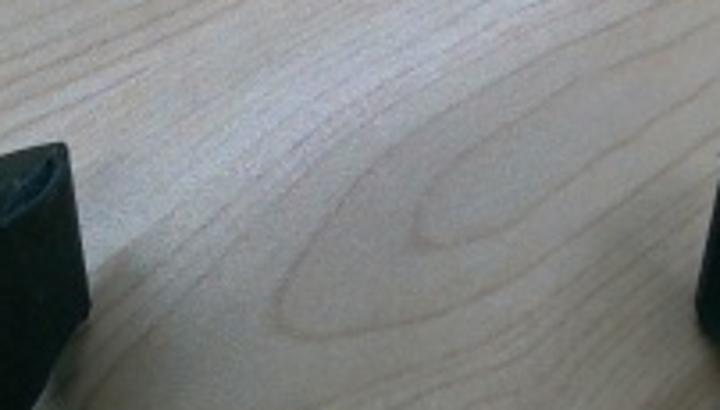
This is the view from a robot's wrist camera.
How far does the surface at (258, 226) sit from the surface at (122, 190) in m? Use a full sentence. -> A straight line from the surface at (122, 190) to the surface at (258, 226) would be 0.020 m long.
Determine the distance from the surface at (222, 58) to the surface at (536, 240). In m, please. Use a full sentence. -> The actual distance between the surface at (222, 58) and the surface at (536, 240) is close to 0.053 m.
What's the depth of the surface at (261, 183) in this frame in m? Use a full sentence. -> The surface at (261, 183) is at a depth of 0.107 m.
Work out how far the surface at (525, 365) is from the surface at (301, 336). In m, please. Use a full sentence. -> distance from the surface at (525, 365) to the surface at (301, 336) is roughly 0.029 m
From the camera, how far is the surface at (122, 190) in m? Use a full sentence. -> The distance between the lens and the surface at (122, 190) is 0.106 m.
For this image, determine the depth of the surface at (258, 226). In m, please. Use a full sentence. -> The distance between the lens and the surface at (258, 226) is 0.105 m.
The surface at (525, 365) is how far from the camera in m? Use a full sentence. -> The z-distance from the camera to the surface at (525, 365) is 0.098 m.
